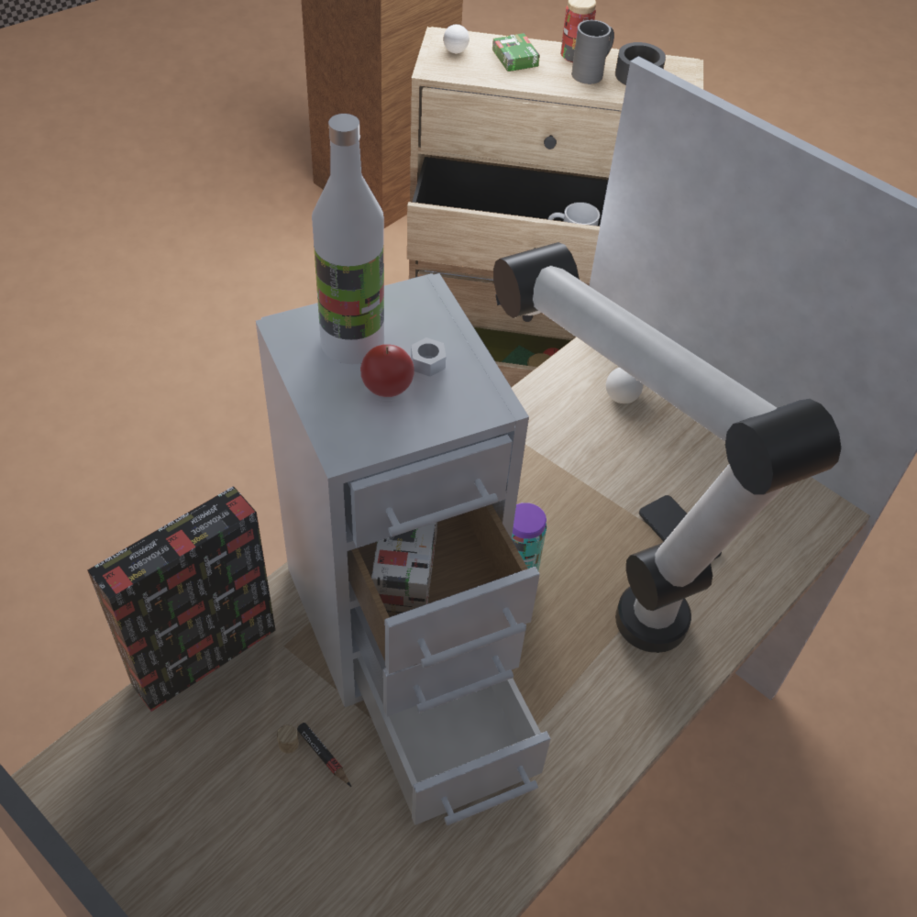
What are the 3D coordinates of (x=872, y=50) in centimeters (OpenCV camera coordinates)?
(153.9, -151.6, 409.1)

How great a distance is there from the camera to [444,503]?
1.289 metres

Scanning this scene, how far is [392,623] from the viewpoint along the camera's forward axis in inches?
48.96

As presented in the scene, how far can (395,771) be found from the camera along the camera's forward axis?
4.944 feet

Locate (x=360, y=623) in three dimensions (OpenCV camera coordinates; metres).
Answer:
(-0.126, 0.212, 1.419)

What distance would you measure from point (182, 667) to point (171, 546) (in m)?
0.248

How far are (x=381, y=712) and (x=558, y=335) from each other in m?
1.504

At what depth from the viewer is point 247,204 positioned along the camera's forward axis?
3.354 m

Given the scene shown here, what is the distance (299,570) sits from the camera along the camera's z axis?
5.330 ft

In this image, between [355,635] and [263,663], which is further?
[263,663]

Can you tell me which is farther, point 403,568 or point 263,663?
point 263,663

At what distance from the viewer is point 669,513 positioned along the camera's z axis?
1839 millimetres

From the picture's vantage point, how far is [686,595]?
1587mm

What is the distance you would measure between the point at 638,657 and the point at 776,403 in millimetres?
520

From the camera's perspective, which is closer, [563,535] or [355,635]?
[355,635]

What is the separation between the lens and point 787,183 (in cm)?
161.2

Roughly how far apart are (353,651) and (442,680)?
14.3 centimetres

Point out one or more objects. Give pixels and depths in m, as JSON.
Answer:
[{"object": "bottle", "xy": [348, 252], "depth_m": 1.159}, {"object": "nut", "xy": [428, 349], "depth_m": 1.297}]
